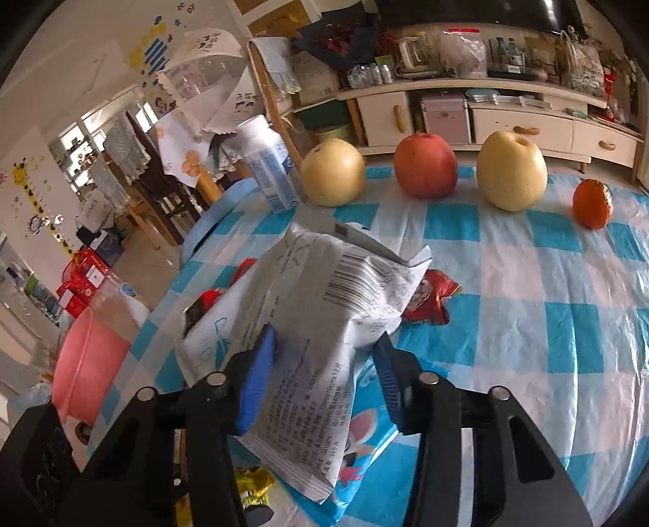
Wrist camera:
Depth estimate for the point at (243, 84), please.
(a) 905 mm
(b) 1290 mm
a
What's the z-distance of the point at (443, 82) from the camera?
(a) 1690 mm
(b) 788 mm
b
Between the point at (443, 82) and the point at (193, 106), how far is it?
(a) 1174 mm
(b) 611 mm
a
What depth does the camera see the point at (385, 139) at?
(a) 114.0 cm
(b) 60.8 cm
a
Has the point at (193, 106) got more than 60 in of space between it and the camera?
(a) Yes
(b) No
b
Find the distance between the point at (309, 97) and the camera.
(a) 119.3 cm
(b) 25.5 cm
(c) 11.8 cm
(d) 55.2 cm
a
